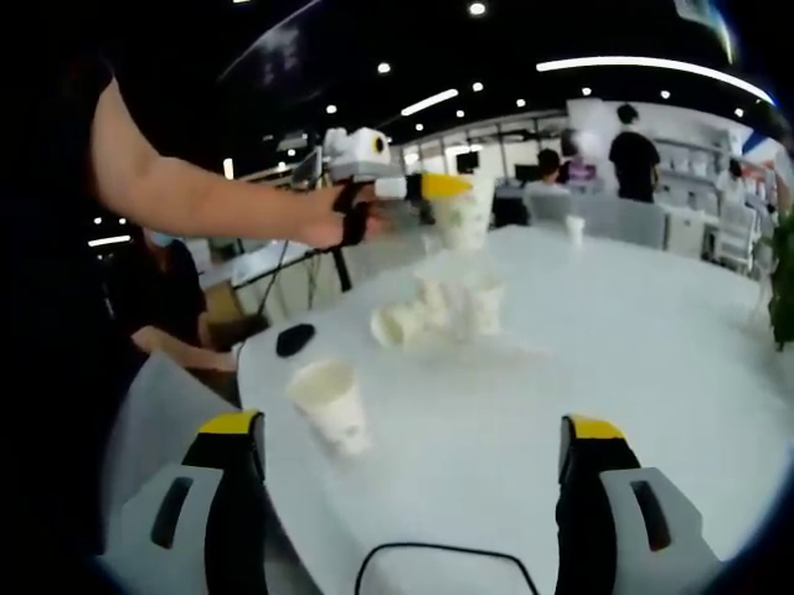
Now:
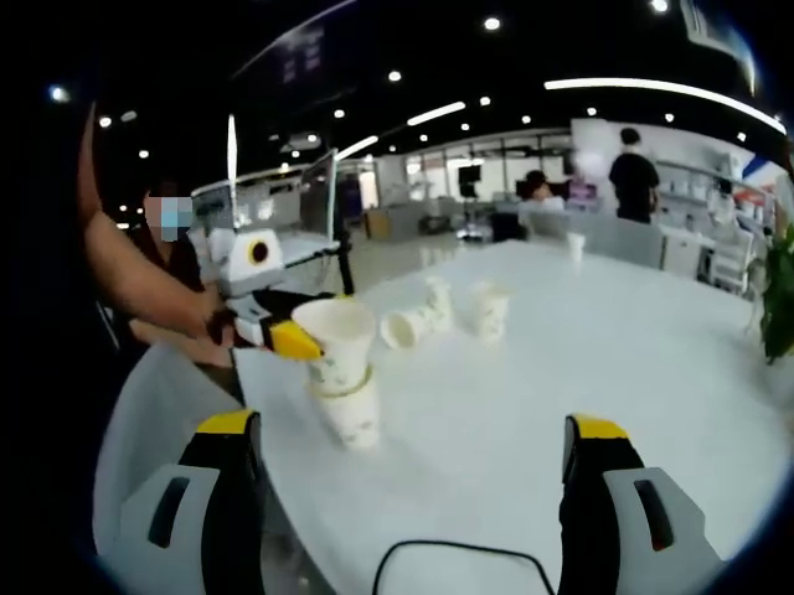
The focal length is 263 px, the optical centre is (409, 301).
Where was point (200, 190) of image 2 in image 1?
hidden
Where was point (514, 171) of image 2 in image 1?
[512, 155]
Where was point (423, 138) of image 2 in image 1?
[419, 127]
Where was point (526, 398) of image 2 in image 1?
[521, 395]
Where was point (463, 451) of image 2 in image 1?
[452, 454]
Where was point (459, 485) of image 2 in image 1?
[447, 489]
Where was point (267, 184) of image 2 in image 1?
[265, 183]
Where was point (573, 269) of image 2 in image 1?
[573, 254]
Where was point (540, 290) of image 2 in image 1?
[538, 277]
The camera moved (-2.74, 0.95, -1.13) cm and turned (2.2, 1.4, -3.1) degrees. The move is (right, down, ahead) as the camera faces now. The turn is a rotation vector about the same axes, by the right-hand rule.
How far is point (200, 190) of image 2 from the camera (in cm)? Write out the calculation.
Same point in image 1: hidden, so can't triangulate
Depth ≈ 415.4 cm
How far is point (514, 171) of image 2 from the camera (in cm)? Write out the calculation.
Same point in image 1: (512, 155)
Lens distortion: too large to triangulate
Depth ≈ 492.4 cm
